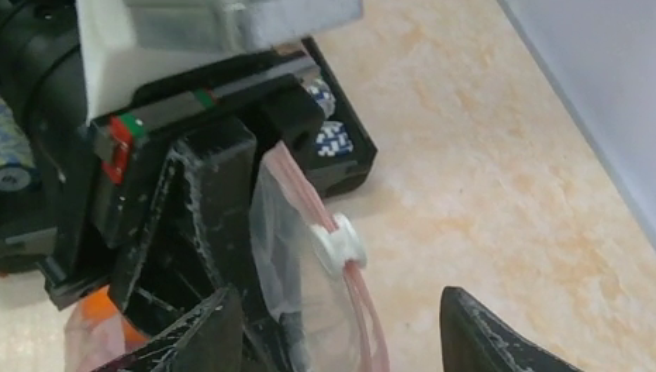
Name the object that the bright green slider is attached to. The slider is white, not green; it's on a clear plastic bag.
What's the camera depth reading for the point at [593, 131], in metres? 0.721m
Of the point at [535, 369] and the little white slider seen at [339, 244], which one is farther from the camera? The little white slider seen at [339, 244]
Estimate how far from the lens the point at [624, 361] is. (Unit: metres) 0.535m
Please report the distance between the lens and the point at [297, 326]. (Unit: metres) 0.191m
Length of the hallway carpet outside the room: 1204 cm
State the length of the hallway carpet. The hallway carpet is 1204 cm long.
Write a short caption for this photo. A black robotic gripper holds a clear zip bag above a mottled beige surface.
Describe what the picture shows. Black gripper parts hold a clear plastic bag with a pinkish seal and a white slider over a mottled beige surface, with black machinery behind it.
